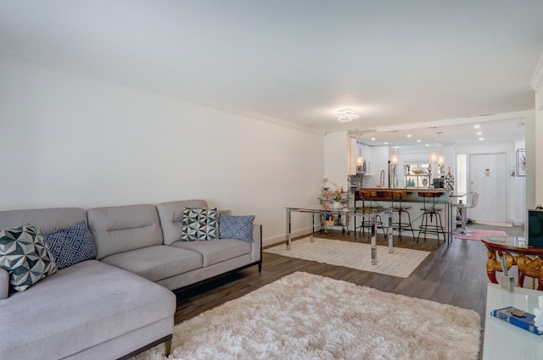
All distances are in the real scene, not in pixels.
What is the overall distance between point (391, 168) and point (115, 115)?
935 cm

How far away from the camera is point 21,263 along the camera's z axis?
204cm

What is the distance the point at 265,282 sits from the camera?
3580 mm

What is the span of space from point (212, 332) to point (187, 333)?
20 cm

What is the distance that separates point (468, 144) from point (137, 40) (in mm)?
9984

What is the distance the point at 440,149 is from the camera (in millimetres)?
9680

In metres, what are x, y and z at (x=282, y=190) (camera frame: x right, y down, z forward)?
(0.22, 0.21, 6.08)

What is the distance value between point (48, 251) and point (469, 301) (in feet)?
12.8

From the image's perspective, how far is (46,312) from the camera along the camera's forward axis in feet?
5.46

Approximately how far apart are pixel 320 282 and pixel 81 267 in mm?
2443

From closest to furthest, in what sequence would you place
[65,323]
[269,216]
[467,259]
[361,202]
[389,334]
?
1. [65,323]
2. [389,334]
3. [467,259]
4. [269,216]
5. [361,202]

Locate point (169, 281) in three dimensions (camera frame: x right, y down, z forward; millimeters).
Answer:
(-986, 982, 2859)

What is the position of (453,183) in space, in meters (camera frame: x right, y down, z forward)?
(5.74, 0.11, 9.36)

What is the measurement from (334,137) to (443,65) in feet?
14.0

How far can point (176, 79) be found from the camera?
11.8ft

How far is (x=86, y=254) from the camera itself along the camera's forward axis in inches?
107

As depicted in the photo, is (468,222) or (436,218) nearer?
(436,218)

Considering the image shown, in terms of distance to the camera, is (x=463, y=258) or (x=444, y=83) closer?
(x=444, y=83)

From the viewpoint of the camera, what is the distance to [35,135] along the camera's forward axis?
292cm

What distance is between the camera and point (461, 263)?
4.44 meters

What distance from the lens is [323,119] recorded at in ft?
19.6

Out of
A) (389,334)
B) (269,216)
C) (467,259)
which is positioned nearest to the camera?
(389,334)

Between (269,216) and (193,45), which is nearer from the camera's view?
(193,45)
